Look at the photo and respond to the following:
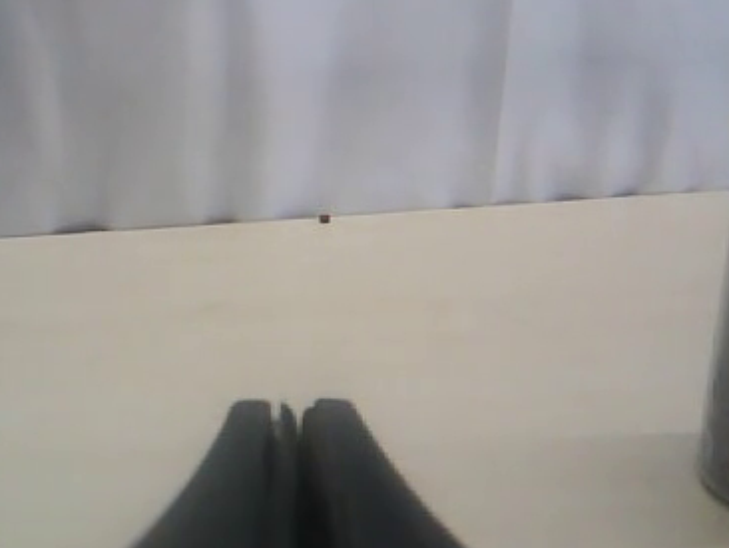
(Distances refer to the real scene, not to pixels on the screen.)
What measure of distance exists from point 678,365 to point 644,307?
0.062m

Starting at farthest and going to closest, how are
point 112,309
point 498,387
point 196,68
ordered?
point 196,68, point 112,309, point 498,387

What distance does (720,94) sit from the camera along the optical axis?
2.326 feet

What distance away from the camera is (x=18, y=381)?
0.512 metres

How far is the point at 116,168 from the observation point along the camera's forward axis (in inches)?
25.74

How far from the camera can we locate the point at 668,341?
0.553 metres

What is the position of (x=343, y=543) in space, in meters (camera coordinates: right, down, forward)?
(-0.002, 0.023, 0.085)

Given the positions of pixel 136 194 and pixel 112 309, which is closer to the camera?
pixel 112 309

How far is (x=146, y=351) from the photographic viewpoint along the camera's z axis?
53.8 centimetres

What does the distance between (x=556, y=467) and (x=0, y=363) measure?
29.7cm

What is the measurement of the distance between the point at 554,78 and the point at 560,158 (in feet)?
0.197

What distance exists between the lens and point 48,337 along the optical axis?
0.553 m

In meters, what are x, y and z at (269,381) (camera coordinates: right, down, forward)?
(-0.050, 0.057, 0.514)

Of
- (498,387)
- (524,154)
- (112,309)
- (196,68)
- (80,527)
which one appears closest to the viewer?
(80,527)

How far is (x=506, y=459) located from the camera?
46.0 centimetres

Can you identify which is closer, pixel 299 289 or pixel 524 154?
pixel 299 289

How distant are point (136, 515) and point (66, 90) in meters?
0.313

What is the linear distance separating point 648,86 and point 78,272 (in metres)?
0.408

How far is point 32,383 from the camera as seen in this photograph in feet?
1.673

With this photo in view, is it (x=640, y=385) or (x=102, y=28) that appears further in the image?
(x=102, y=28)

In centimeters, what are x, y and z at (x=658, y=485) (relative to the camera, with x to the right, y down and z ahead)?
(12.9, 9.3, 44.6)

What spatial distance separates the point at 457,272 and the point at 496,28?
0.164 m

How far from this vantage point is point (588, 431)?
47.9 cm
